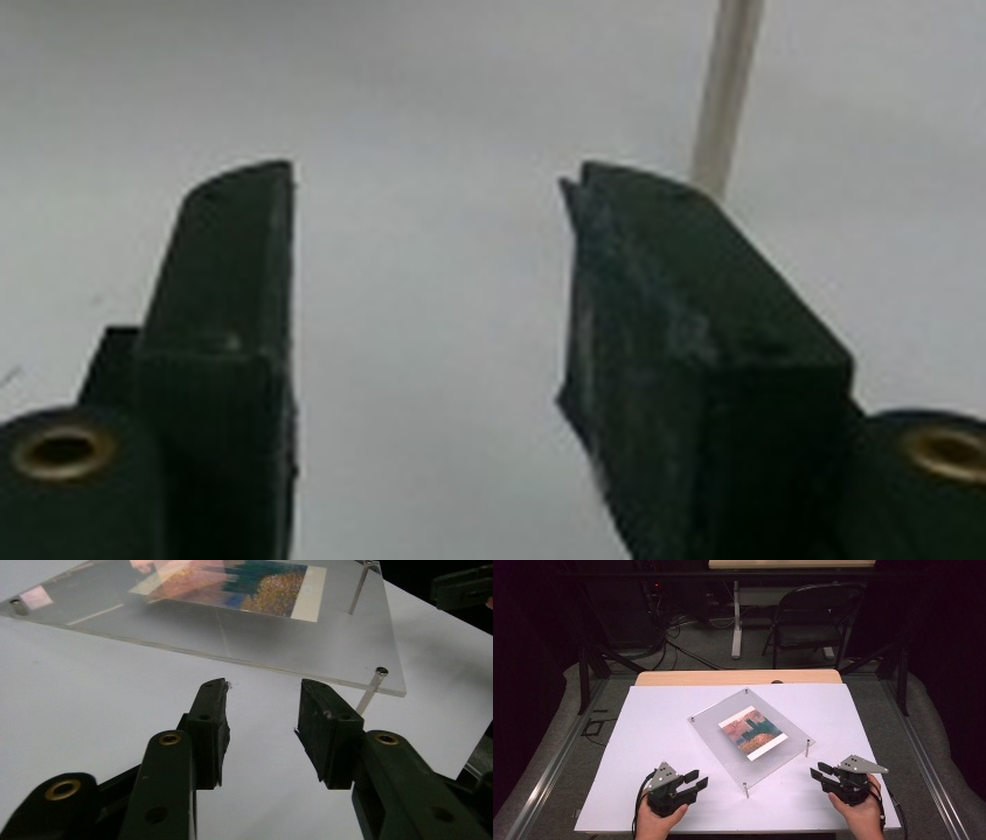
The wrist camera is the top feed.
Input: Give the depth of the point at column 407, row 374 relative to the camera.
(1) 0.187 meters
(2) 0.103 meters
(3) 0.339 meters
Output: (1) 0.187 meters
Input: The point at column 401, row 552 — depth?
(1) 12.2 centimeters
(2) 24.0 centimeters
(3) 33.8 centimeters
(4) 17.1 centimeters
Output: (4) 17.1 centimeters
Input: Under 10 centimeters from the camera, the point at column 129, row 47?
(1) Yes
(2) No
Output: (2) No
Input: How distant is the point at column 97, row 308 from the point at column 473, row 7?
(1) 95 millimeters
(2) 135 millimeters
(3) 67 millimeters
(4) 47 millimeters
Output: (1) 95 millimeters
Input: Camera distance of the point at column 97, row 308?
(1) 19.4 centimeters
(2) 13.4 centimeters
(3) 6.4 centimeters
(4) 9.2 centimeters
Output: (1) 19.4 centimeters
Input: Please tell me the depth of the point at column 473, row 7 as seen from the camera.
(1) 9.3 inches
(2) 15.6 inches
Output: (1) 9.3 inches
